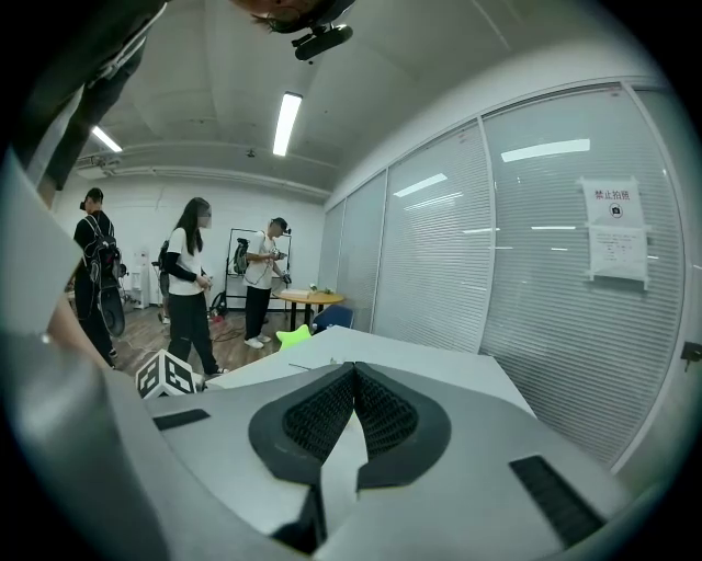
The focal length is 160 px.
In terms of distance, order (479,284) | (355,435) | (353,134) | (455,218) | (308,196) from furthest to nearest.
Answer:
(308,196), (353,134), (455,218), (479,284), (355,435)

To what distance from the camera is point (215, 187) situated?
2.39m

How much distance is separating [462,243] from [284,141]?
2465 mm

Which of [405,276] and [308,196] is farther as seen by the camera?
[308,196]

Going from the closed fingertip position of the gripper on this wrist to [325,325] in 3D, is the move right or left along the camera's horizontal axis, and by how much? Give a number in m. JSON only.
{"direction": "left", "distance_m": 0.226}

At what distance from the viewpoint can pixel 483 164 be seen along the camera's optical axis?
0.78 m

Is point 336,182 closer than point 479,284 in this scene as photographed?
No

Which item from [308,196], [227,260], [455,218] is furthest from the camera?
[308,196]

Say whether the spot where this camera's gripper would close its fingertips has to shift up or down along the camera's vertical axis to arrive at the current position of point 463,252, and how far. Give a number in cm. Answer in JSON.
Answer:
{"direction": "up", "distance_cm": 24.4}

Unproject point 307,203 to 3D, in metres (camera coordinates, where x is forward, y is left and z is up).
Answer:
(3.289, 0.974, 1.689)

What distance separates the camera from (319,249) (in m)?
3.52

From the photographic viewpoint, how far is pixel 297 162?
2905 millimetres

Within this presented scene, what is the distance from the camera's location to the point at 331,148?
2.74 m

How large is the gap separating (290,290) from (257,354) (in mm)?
915

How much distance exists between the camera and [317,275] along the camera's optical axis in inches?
140.62

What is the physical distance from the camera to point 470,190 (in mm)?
892

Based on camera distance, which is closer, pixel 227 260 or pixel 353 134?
pixel 353 134

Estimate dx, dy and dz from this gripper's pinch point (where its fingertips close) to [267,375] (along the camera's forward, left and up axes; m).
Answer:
(0.392, 0.295, -0.277)

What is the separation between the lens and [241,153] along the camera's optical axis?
7.934ft

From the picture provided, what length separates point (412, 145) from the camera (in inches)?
51.43

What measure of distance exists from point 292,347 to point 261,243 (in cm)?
163.7

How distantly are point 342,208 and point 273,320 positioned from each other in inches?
95.55

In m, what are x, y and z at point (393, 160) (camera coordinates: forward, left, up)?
(1.540, -0.438, 1.324)

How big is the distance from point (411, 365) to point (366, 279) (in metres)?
1.30

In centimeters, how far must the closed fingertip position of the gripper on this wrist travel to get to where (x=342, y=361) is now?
65.1

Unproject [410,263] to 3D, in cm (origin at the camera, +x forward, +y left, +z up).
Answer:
(136.4, -49.3, 15.6)

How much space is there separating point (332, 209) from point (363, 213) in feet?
4.02
